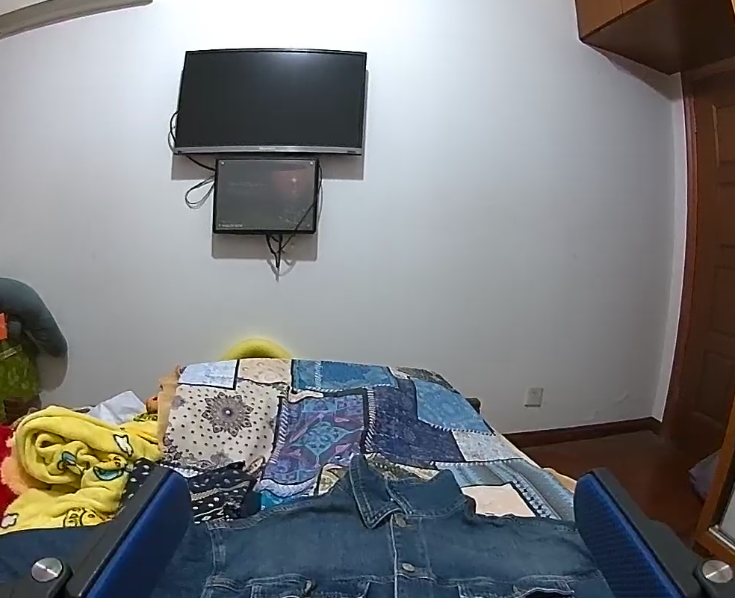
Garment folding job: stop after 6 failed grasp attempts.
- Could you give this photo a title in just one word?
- Bedroom
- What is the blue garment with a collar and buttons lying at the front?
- A denim jacket
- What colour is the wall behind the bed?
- The wall is white.
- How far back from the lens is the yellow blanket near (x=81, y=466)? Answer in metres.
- 0.60 meters
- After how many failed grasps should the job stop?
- 6 failed grasps
